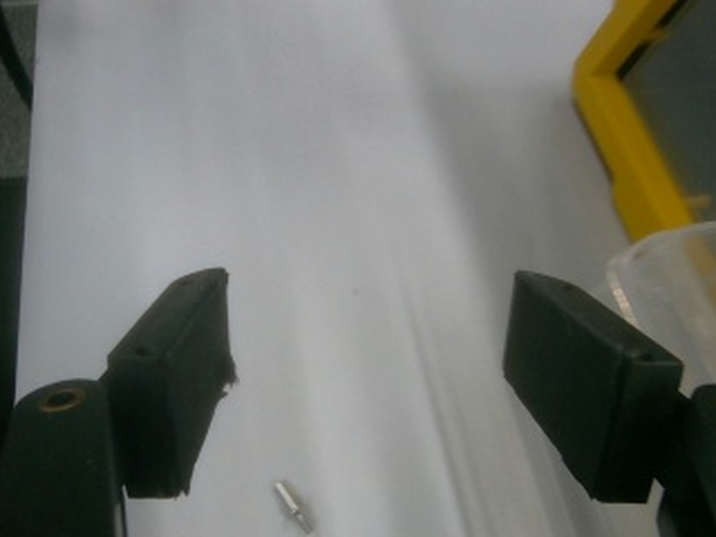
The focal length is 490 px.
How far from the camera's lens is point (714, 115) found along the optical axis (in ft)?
0.74

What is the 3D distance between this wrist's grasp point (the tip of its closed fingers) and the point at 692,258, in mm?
102

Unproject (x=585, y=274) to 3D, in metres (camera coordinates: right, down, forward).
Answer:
(0.112, 0.003, 0.248)

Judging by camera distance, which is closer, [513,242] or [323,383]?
[323,383]

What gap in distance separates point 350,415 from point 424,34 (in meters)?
0.23

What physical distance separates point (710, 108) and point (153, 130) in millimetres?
259

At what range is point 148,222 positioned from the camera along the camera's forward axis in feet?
0.72

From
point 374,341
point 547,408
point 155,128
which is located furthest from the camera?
point 155,128

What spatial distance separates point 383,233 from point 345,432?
9.4 cm

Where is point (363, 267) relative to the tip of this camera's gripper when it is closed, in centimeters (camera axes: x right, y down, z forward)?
(0.2, -0.7, 11.6)

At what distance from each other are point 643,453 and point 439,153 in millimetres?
207

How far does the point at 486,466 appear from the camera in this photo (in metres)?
0.20

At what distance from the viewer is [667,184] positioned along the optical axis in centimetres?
24.5

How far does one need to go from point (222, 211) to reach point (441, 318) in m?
0.11

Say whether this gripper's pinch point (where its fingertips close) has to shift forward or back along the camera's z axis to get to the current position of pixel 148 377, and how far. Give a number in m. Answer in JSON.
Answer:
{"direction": "back", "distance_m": 0.047}

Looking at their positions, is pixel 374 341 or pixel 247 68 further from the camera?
pixel 247 68

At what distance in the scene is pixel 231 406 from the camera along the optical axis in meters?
0.19

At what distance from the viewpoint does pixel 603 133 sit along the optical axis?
0.26m

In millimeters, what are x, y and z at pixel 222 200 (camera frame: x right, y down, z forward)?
(-65, -33, 229)

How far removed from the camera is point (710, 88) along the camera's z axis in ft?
0.74

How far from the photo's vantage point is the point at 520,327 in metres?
0.10

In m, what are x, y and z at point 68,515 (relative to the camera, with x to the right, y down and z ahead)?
(-0.029, 0.025, 0.047)

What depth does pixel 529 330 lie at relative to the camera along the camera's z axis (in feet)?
0.31

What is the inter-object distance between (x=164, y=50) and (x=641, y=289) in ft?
0.83

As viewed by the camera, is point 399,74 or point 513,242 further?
point 399,74

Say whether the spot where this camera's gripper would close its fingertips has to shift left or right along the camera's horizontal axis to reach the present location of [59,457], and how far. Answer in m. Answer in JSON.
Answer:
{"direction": "left", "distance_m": 0.035}

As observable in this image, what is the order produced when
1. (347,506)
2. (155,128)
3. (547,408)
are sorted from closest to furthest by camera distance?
(547,408)
(347,506)
(155,128)
